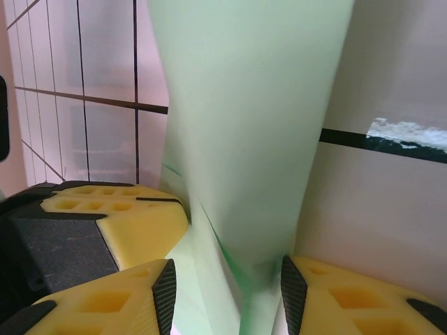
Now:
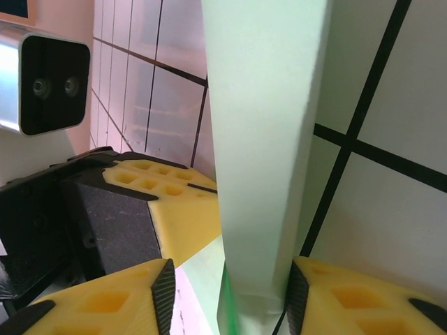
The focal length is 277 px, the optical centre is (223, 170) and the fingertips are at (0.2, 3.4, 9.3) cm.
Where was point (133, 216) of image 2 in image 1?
[83, 240]
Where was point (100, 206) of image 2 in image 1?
[42, 238]
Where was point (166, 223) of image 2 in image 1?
[120, 239]
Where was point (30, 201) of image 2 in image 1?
out of view
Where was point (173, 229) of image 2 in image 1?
[129, 243]
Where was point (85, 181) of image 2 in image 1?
[21, 214]
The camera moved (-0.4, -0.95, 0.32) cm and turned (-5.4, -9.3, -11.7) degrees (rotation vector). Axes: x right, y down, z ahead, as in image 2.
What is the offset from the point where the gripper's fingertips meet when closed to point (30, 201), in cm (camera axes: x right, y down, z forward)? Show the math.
Match in image 1: out of view, so can't triangulate
Estimated depth ≈ 11.3 cm
Right of the camera = (x - centre x) × depth / focal length = (30 - 223) × 11.3 / 277 = -7.9 cm
Down from the camera = (y - centre y) × depth / focal length = (201 - 170) × 11.3 / 277 = 1.3 cm
From the fingertips = (right, down, depth) - fingertips = (-7.9, 1.3, 11.3) - (0.2, 3.4, 9.3) = (-8.1, -2.1, 2.0) cm
Is that point where the fingertips would close? no
